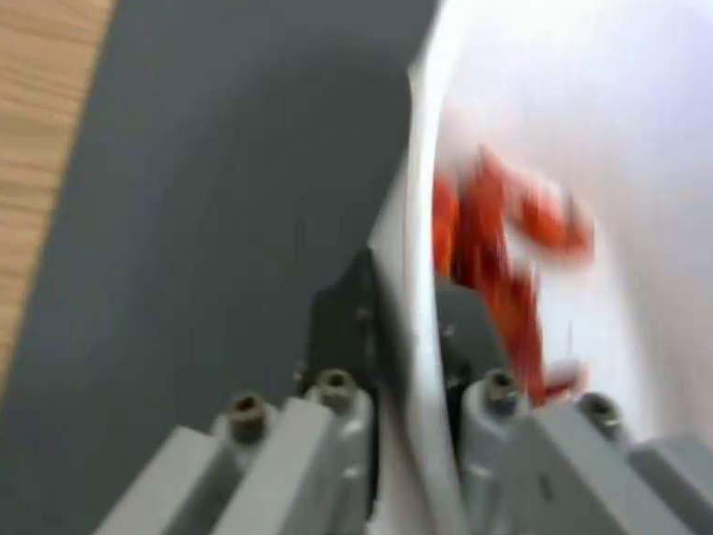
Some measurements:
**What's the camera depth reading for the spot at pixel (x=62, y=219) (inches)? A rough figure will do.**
Roughly 6 inches.

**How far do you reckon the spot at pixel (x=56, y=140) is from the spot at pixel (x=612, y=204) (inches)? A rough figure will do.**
Roughly 10 inches.

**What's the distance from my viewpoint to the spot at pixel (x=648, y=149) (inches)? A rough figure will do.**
Roughly 8 inches.

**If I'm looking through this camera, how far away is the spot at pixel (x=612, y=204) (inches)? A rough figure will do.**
Roughly 9 inches.

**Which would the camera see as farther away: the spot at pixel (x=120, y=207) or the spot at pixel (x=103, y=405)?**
The spot at pixel (x=120, y=207).

